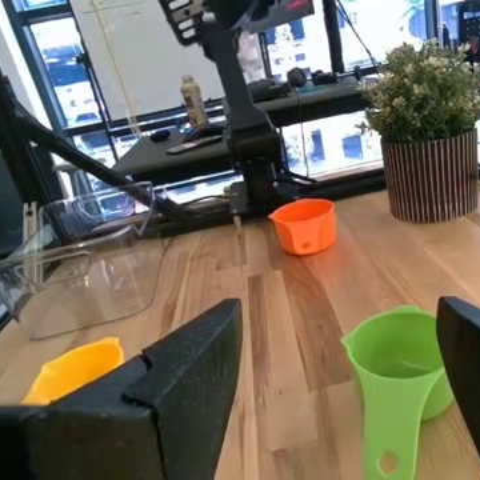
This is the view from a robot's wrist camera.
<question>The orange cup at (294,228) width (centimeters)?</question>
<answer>Roughly 7.9 centimetres</answer>
